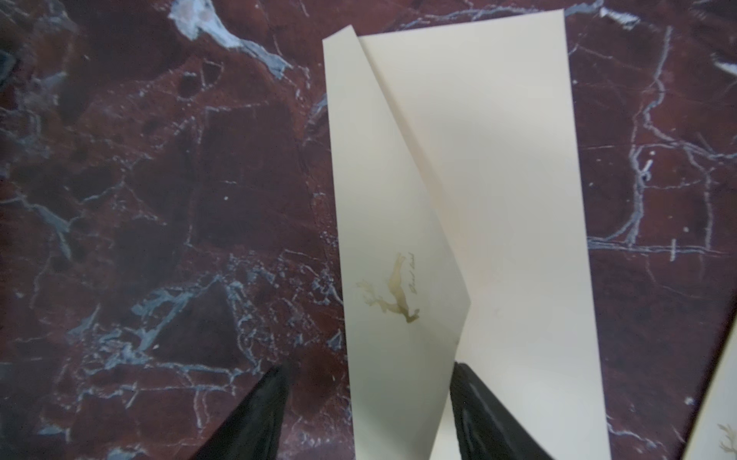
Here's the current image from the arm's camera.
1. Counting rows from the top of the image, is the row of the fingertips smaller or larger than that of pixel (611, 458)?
smaller
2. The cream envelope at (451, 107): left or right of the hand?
right
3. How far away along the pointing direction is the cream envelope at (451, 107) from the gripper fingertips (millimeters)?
67
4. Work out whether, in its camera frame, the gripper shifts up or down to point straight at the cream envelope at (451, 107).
up
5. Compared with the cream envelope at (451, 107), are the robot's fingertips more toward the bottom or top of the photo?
bottom
